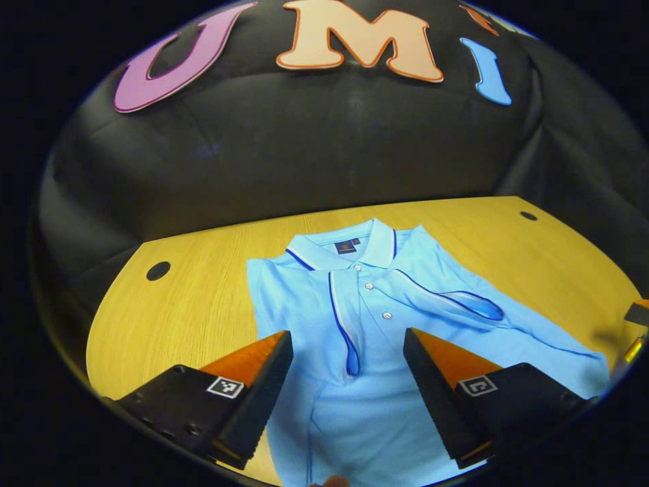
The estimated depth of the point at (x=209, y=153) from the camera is 0.305 m.
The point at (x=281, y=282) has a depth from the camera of 0.225 m.
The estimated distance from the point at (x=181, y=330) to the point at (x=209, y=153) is 0.308 m.
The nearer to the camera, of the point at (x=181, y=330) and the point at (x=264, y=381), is the point at (x=264, y=381).
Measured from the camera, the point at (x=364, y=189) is 0.406 m away.
